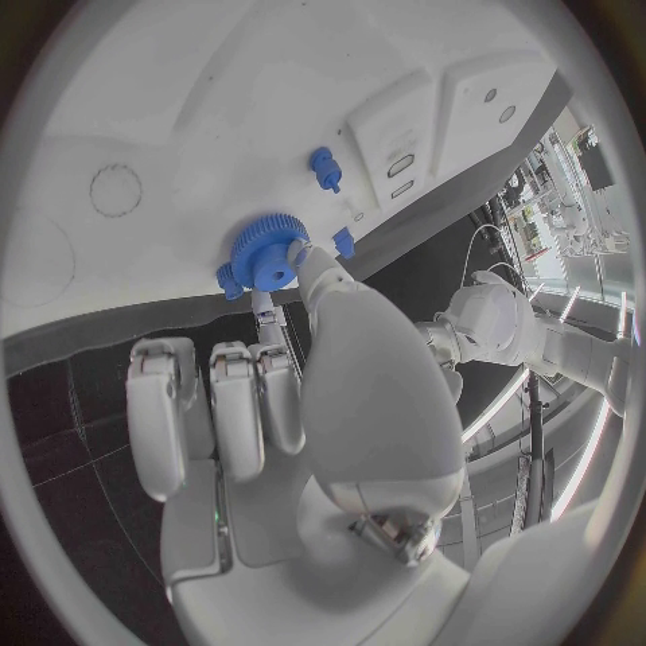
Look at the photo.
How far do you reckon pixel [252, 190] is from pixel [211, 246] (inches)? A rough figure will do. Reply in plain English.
Estimated: 2 in.

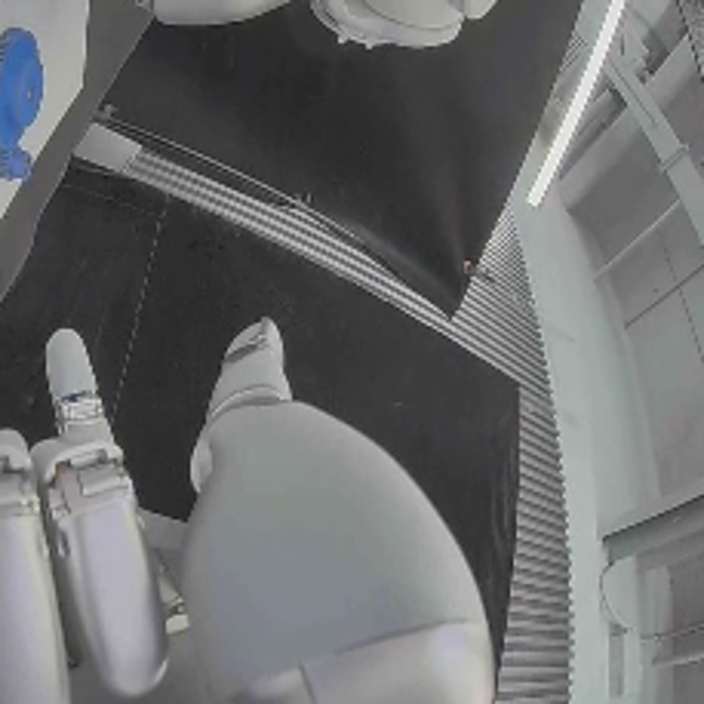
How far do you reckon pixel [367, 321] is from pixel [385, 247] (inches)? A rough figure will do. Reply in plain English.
Estimated: 10 in.

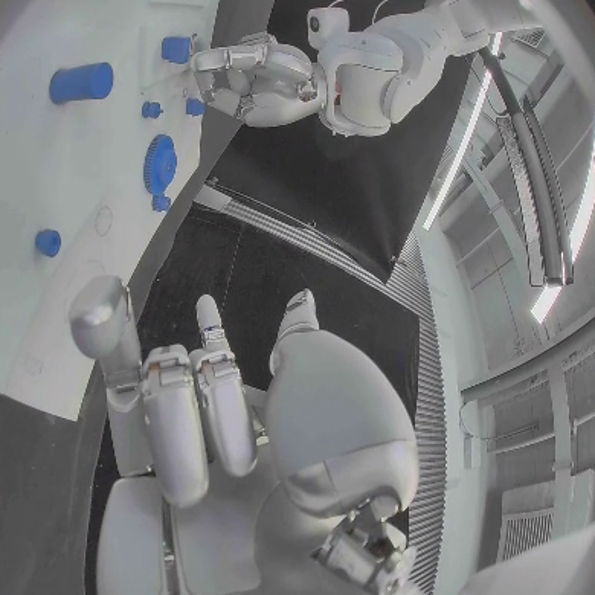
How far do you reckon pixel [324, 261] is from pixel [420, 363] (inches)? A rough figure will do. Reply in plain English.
Estimated: 30 in.

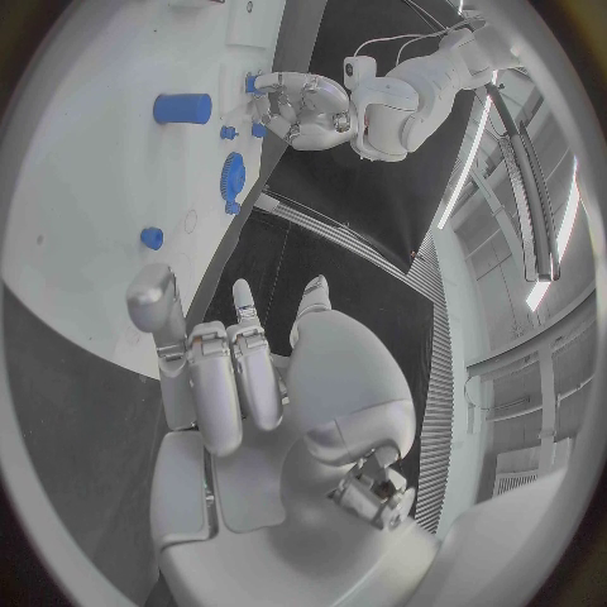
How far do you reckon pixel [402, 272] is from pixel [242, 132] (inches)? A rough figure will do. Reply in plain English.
Estimated: 51 in.

